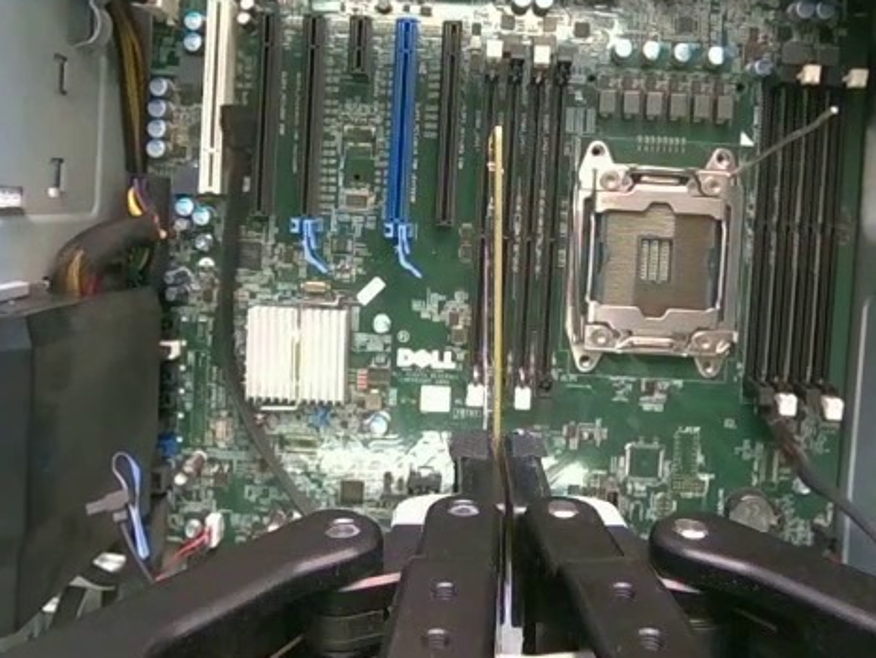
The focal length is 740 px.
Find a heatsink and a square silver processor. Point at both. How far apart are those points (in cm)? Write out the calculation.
Heatsink: pixel (297, 346), depth ≈ 33.1 cm
Square silver processor: pixel (657, 230), depth ≈ 33.1 cm
Difference across the image ≈ 16.9 cm
Depth difference = 33.1 - 33.1 = 0.0 cm
Straight-line distance = √(difference across the image² + depth difference²) = √(16.9² + 0.0²) = 16.9 cm
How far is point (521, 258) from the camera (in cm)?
33.2
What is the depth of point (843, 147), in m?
0.329
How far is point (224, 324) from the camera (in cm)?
33.2
